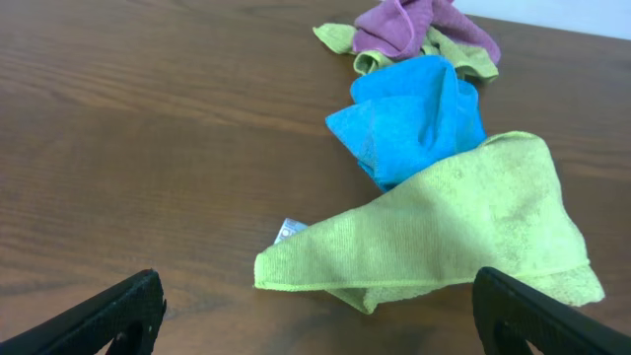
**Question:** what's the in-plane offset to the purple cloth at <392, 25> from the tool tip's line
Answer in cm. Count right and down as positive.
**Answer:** (+8.9, -7.7)

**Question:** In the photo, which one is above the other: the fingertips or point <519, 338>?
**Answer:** the fingertips

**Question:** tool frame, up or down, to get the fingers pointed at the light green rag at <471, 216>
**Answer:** down

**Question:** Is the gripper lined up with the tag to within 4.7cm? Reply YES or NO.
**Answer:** NO

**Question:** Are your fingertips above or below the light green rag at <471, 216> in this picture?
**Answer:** below

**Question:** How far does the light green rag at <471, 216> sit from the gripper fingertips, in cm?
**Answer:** 19.9

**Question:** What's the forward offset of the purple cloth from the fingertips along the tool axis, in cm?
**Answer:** 32.9

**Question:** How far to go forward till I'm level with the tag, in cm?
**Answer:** 16.3

